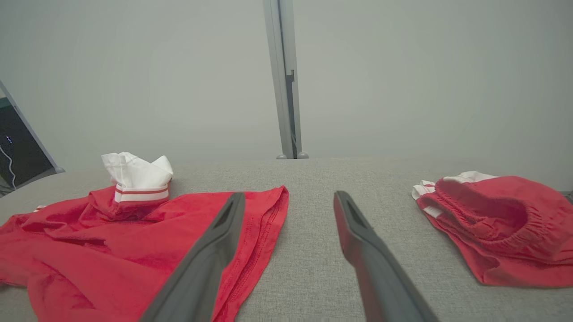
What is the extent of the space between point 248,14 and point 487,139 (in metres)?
0.79

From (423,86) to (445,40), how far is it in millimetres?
114

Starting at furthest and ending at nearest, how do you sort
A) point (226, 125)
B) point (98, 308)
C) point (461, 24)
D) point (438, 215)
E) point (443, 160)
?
point (226, 125) > point (461, 24) > point (443, 160) > point (438, 215) > point (98, 308)

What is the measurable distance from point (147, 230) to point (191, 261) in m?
0.23

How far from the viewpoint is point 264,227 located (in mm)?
245

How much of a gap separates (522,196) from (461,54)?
20.52 inches

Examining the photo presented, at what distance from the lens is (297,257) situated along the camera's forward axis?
0.23 metres

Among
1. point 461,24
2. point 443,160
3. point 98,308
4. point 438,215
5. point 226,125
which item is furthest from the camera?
point 226,125

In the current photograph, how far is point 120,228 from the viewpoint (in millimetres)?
269

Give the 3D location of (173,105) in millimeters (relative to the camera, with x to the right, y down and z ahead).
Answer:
(-364, -241, 718)

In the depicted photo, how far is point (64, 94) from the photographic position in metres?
0.73

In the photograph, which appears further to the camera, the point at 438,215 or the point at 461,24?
the point at 461,24

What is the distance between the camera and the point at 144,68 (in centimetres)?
66.4

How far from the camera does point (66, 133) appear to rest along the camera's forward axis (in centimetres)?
81.8

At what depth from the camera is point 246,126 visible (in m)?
0.73

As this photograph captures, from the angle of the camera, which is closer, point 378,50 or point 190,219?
point 190,219

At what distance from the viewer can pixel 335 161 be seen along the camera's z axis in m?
0.43

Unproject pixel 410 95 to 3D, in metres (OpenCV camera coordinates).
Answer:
(0.357, -0.240, 0.623)

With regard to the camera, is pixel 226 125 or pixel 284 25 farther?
pixel 226 125

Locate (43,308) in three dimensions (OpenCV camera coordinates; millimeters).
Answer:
(-238, 128, 203)

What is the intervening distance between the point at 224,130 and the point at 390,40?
1.792ft

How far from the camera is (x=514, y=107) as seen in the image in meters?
0.60

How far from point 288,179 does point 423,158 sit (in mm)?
259
